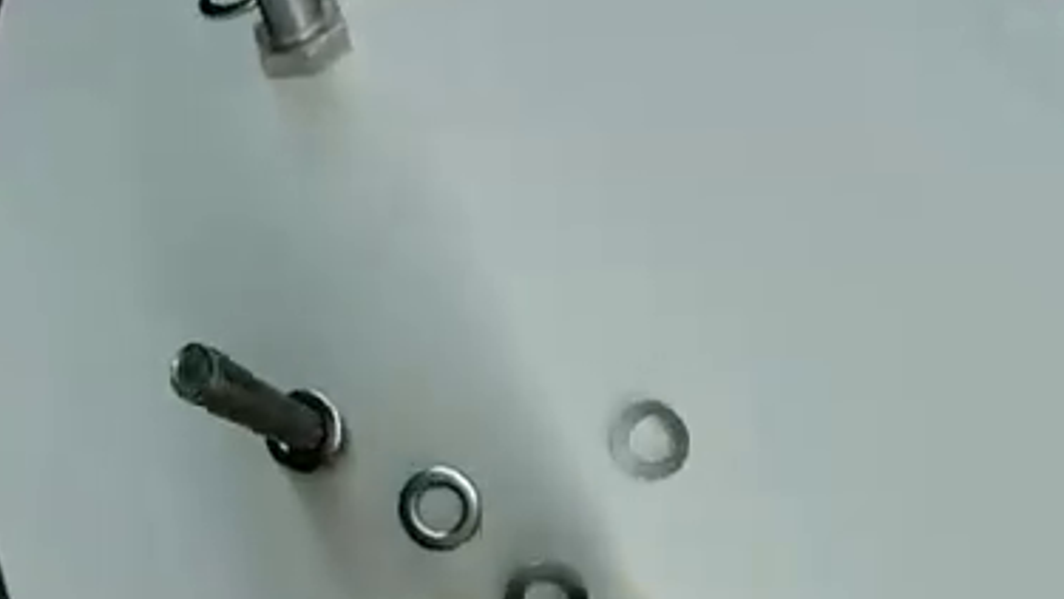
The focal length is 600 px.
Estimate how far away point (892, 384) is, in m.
0.149
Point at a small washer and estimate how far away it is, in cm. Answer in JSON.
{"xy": [432, 481], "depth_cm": 14.0}
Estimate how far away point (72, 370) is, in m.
0.146
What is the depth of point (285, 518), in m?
0.137
